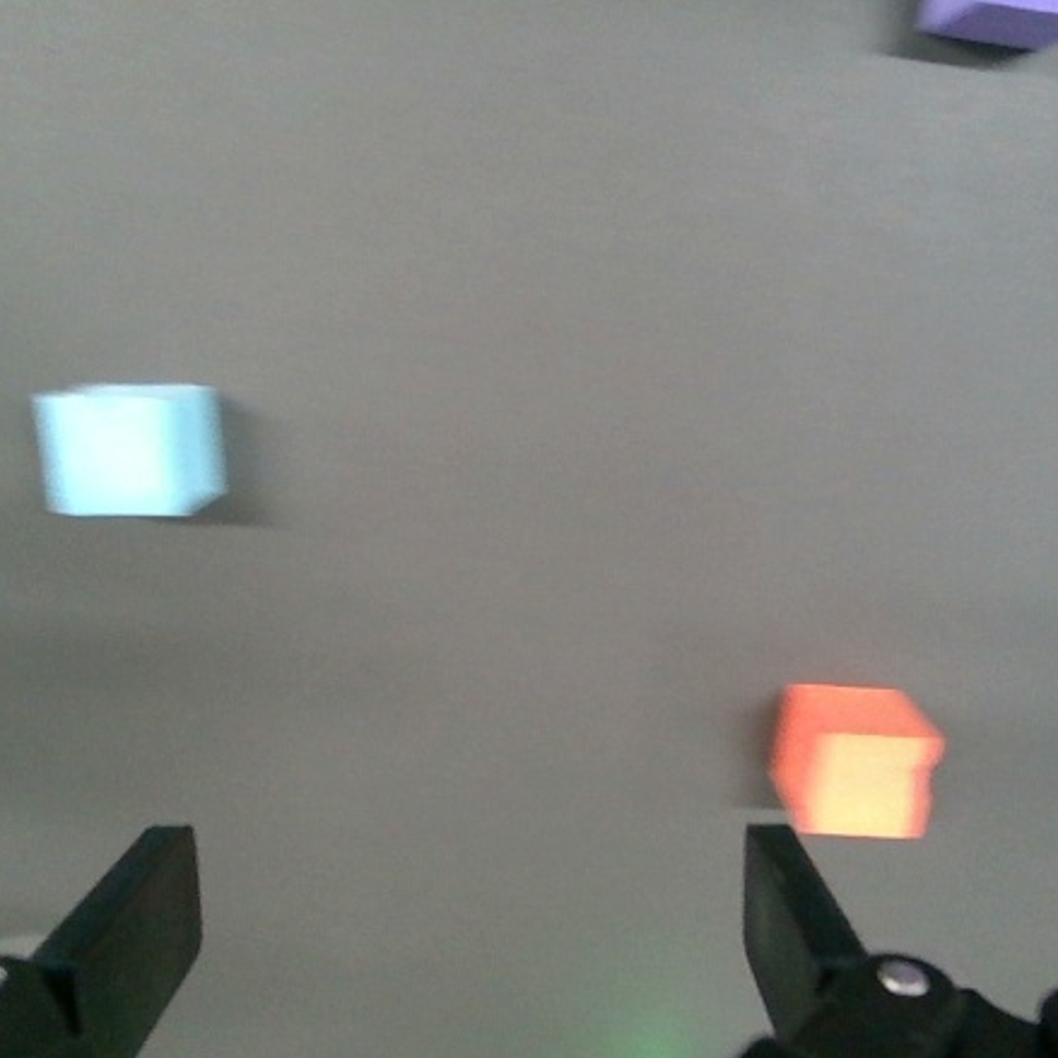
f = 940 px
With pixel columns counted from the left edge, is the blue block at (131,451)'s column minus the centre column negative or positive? negative
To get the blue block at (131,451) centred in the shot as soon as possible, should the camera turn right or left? left
